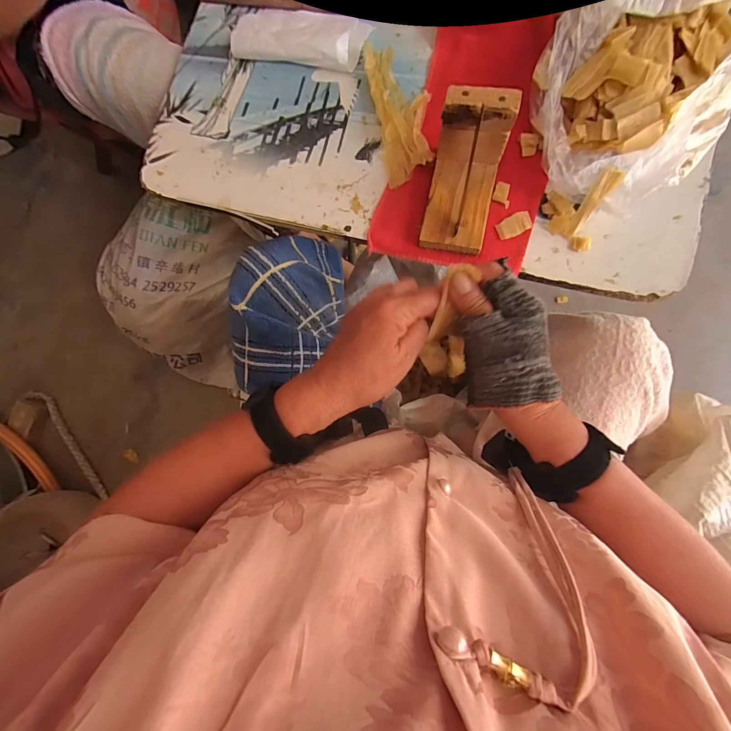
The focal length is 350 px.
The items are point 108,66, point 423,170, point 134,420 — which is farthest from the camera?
point 134,420

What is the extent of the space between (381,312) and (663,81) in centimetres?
32.3

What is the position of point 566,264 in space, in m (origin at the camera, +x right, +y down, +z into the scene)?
(0.194, -0.098, 0.334)

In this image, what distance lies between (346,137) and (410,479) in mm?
367

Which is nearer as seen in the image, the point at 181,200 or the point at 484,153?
the point at 484,153

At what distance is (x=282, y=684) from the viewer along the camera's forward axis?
12.7cm

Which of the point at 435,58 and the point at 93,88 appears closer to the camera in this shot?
the point at 435,58

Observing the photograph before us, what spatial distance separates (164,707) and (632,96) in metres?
0.489

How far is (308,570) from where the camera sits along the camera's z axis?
164mm

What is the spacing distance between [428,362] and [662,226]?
0.871 ft

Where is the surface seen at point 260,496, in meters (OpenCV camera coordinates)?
(-0.064, 0.079, 0.209)

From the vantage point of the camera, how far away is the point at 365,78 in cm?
38.7

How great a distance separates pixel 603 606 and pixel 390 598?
0.387 ft

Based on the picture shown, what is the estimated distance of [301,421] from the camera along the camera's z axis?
254mm

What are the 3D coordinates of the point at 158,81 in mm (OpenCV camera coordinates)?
(-275, -377, 458)

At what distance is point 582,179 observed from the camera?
0.309m

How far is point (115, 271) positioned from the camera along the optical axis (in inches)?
28.05

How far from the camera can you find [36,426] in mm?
885

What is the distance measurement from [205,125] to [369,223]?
0.787 feet

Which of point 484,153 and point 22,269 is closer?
point 484,153

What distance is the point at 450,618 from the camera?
0.158m

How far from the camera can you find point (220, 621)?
13.7 centimetres

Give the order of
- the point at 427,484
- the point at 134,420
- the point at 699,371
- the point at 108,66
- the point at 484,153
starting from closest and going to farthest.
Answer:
the point at 427,484
the point at 484,153
the point at 108,66
the point at 699,371
the point at 134,420
